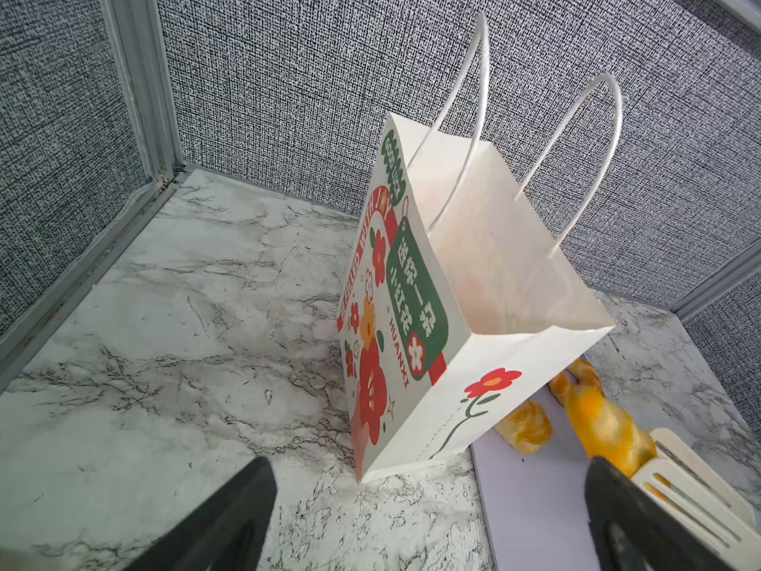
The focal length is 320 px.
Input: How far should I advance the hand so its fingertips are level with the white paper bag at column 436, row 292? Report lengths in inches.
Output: 4 inches
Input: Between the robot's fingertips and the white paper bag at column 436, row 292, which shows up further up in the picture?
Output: the white paper bag at column 436, row 292
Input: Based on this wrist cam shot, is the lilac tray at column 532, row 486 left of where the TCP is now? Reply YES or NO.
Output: NO
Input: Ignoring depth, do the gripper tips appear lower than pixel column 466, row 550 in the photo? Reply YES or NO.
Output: NO
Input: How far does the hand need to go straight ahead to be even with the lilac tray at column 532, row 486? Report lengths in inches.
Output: 7 inches
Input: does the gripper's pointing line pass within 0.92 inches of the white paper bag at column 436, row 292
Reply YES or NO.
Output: YES
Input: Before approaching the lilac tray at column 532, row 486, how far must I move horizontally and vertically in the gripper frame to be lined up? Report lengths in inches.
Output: right by 5 inches; down by 11 inches
